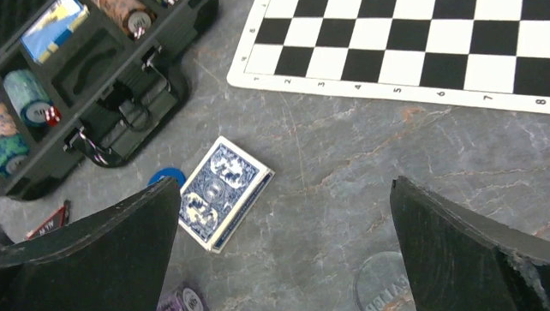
The depth of the spot at pixel (447, 202) is 110 millimetres.
The distance between the lens and the spot at pixel (520, 95) is 288 millimetres.
Along the camera's viewing axis, the spot at pixel (352, 137) is 333 millimetres out.
Of the two, the spot at pixel (545, 212) and the spot at pixel (266, 108), the one nearest the camera is the spot at pixel (545, 212).
Relative to the camera, the spot at pixel (229, 182) sits at a depth of 343 millimetres.
Looking through the camera, the spot at pixel (239, 187) is about 337 millimetres away.
